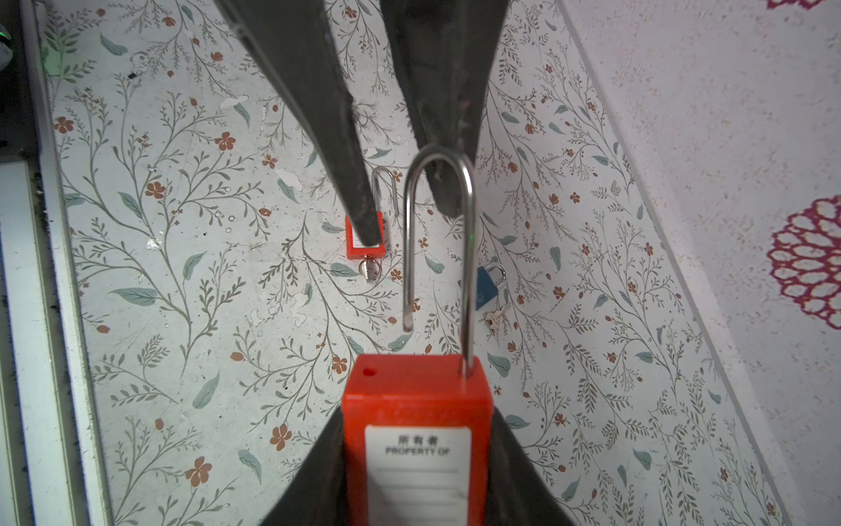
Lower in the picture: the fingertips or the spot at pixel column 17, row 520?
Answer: the spot at pixel column 17, row 520
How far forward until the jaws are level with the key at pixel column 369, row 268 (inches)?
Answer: 8.7 inches
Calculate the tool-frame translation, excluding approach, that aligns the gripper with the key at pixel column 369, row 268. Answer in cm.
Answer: left by 5.0 centimetres; down by 7.1 centimetres
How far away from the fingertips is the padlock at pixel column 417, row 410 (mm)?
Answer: 27 millimetres
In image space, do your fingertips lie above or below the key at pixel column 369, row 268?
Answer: below
